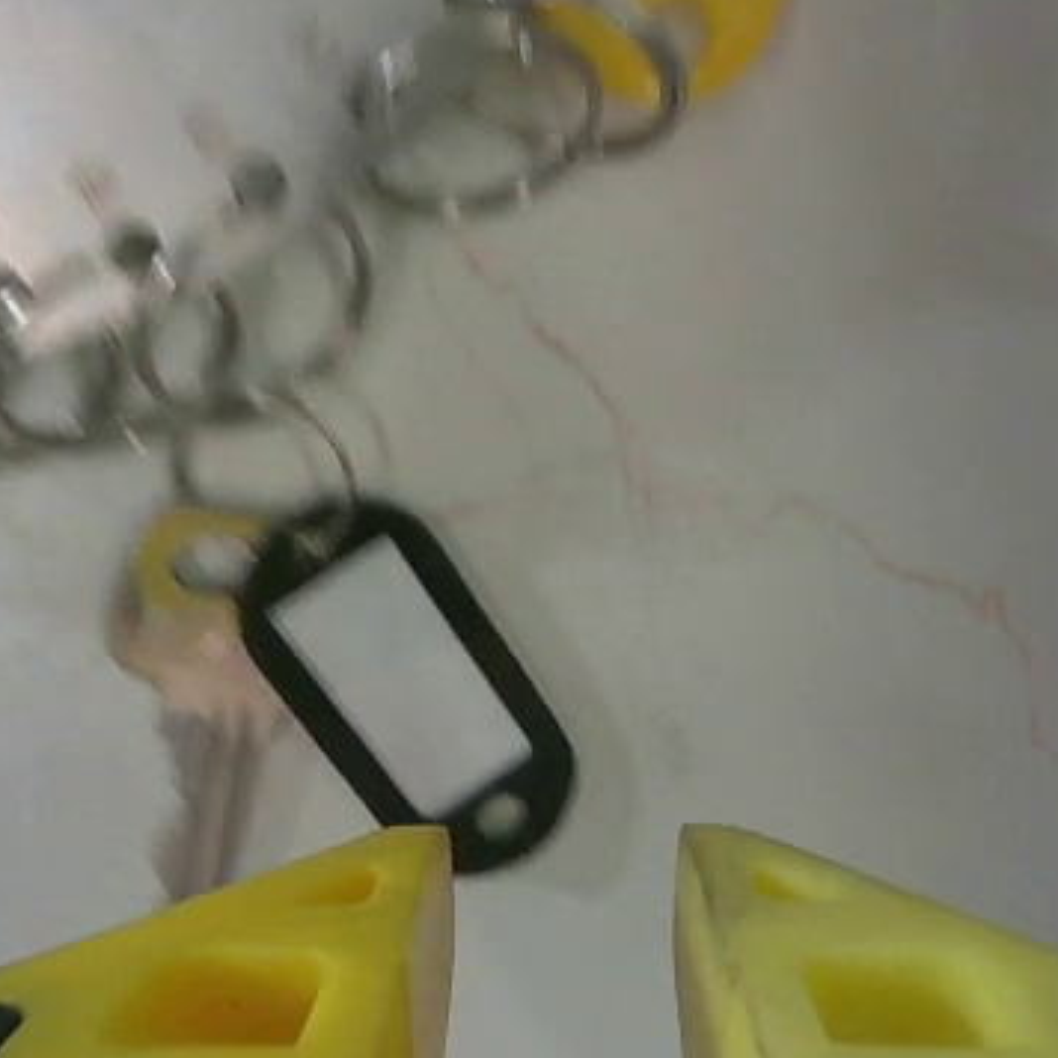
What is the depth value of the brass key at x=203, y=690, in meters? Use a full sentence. The distance from the camera to the brass key at x=203, y=690 is 0.121 meters.
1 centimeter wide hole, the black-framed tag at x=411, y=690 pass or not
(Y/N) N
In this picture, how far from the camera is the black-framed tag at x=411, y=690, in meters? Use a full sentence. The black-framed tag at x=411, y=690 is at a depth of 0.125 meters.
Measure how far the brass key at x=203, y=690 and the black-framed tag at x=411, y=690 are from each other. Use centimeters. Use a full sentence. Between the brass key at x=203, y=690 and the black-framed tag at x=411, y=690, the distance is 2.1 centimeters.
